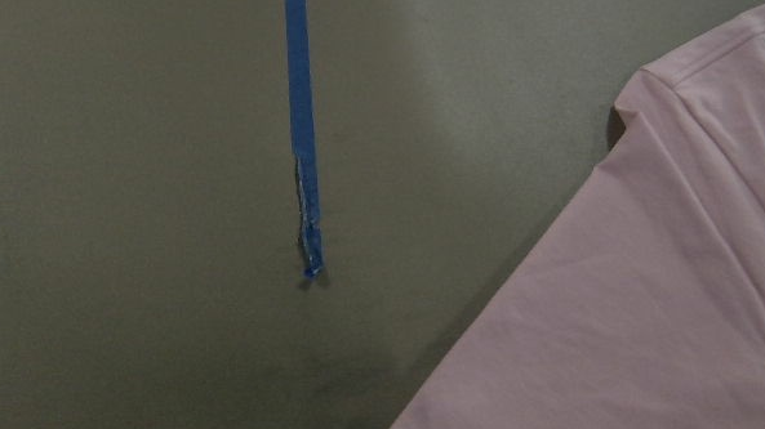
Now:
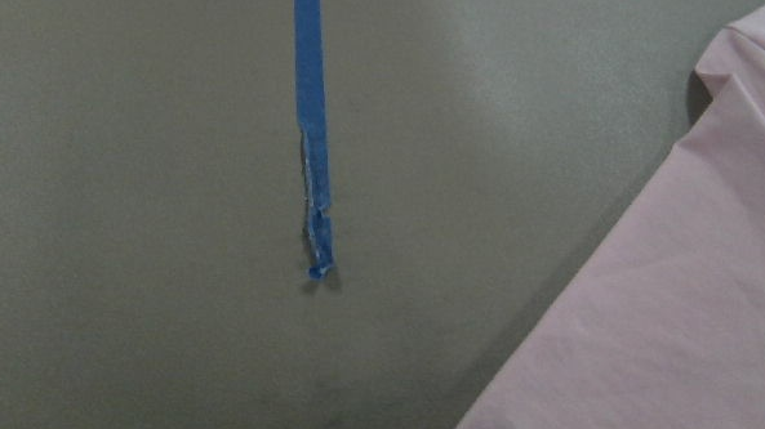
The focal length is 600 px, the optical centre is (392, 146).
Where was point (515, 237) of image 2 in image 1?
[467, 243]
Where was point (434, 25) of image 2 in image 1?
[403, 67]
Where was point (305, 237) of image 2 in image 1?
[300, 245]
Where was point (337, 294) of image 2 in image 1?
[326, 289]
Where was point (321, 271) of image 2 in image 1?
[314, 271]
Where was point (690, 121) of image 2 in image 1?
[608, 147]
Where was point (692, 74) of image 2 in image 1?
[612, 108]
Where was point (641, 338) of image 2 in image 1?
[563, 321]
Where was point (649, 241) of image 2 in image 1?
[572, 245]
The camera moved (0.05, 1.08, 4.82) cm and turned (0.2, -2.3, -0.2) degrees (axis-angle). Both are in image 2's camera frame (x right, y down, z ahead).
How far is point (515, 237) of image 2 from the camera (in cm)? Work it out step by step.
Same point in image 1: (467, 243)
Lens distortion: small
Corrected for the turn = (467, 243) rotated by (-0.2, 2.3, 0.2) degrees = (491, 246)
Disparity in x = 491 − 515 = -24 px
Pixels from centre = 491 − 392 = 99 px
Depth = (focal length × move right − pixels from centre × move ahead) / disparity = (600 × 0.05 − 99 × 4.82) / (-24) = (30 − 477.18) / (-24) = -447.18 / (-24) = 18.6 cm
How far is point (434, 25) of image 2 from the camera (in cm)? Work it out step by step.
Same point in image 1: (403, 67)
Lens distortion: small
Corrected for the turn = (403, 67) rotated by (-0.2, 2.3, 0.2) degrees = (427, 69)
Disparity in y = 69 − 25 = 44 px
Pixels from centre = 69 − 146 = -77 px
Depth = (focal length × move down − pixels from centre × move ahead) / disparity = (600 × 1.08 − (-77) × 4.82) / 44 = (648 − (-371.14)) / 44 = 1019.14 / 44 = 23.2 cm
